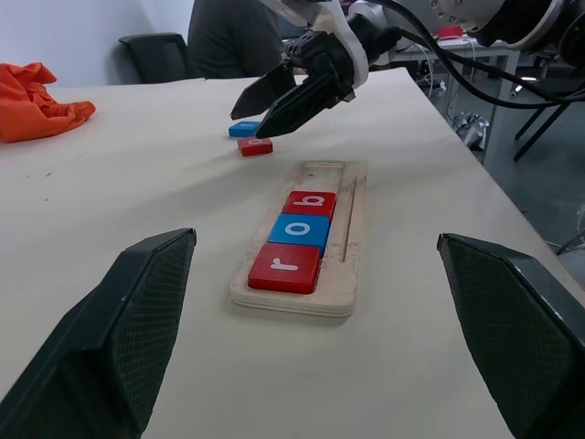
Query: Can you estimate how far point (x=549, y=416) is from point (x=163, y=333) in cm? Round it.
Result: ~7 cm
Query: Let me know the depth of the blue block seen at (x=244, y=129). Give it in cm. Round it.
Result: 35 cm, roughly.
